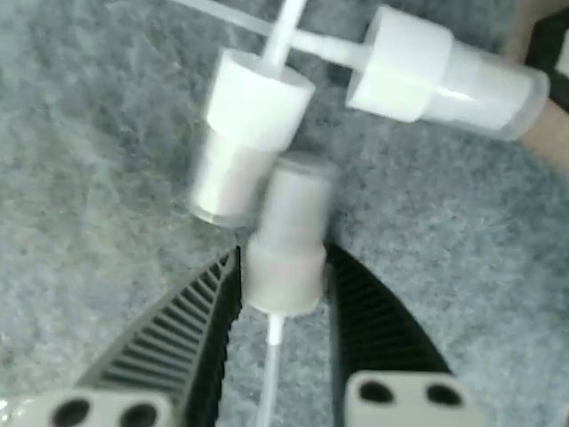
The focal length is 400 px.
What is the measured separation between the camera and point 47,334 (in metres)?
0.158

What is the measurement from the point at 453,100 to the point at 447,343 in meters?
0.085

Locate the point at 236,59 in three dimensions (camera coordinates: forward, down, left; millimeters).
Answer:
(102, -40, 12)

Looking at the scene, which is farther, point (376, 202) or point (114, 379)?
point (376, 202)

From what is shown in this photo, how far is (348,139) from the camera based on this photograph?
0.120 metres

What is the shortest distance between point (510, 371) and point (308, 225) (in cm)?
9.5

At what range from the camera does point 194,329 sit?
95mm

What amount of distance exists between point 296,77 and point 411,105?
0.101 ft

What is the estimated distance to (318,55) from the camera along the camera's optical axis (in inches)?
4.23

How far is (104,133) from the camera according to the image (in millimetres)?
125

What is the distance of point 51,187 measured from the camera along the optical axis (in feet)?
0.437

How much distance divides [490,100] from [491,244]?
0.157 feet

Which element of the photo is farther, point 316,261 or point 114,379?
point 316,261

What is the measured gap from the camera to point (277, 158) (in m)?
0.112

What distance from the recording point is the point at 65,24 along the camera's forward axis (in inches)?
4.33

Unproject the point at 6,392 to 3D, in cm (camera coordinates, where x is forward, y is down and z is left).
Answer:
(16.9, 7.5, 11.7)

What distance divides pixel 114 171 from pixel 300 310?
74 millimetres

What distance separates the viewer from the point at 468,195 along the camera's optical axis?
122mm

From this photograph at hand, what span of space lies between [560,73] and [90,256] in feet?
0.500

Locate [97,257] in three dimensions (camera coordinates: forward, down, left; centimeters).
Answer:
(14.4, 1.5, 6.6)
